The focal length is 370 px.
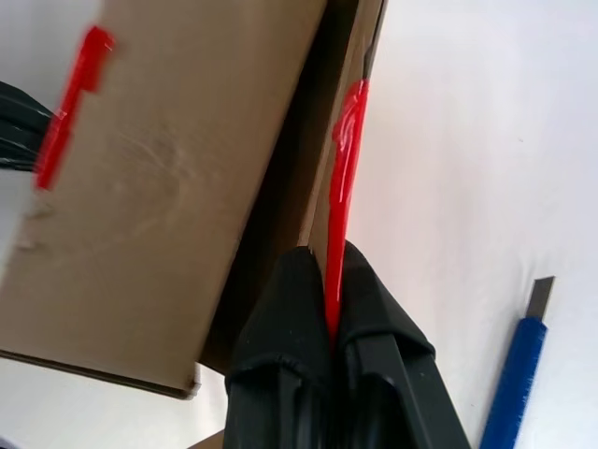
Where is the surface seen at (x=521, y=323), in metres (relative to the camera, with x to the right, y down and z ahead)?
(0.140, 0.062, 0.218)

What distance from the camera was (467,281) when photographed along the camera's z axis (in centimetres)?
22.8

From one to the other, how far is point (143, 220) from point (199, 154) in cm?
2.4

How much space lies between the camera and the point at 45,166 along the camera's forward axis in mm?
103

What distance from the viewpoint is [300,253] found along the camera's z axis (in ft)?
0.254

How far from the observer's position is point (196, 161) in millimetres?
106

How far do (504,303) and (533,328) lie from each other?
0.073 ft

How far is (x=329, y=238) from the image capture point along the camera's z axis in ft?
0.224

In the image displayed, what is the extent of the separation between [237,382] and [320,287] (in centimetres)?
2.1

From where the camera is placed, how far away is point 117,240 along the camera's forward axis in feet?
0.331

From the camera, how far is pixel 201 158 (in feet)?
0.348

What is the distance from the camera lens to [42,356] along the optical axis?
9.1 centimetres

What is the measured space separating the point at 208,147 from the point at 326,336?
6.8 cm

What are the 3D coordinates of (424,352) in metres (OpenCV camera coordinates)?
(0.022, 0.022, 0.061)

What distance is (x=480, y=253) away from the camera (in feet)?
0.755

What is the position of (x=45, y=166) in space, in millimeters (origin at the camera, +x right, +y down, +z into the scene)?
(-69, -15, 103)
